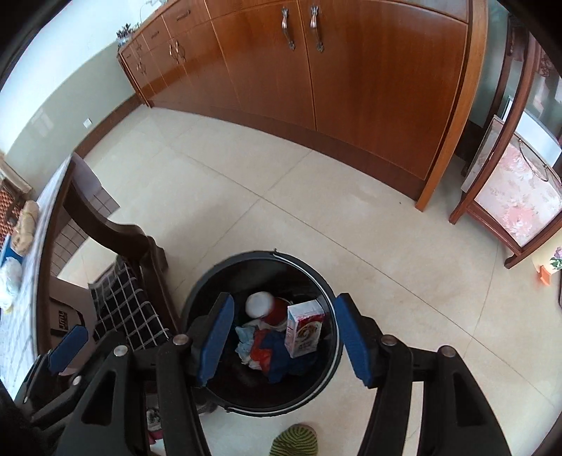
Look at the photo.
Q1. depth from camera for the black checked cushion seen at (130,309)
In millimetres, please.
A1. About 447 millimetres from the camera.

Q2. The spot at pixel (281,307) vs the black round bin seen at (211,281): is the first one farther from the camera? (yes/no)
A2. yes

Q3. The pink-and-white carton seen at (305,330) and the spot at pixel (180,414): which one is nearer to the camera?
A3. Closer: the spot at pixel (180,414)

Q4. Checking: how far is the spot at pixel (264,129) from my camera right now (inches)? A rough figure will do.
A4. It's 33 inches away.

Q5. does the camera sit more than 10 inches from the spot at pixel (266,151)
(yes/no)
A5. yes

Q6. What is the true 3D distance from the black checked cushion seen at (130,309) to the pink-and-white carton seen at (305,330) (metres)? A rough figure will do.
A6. That's roughly 0.46 metres.

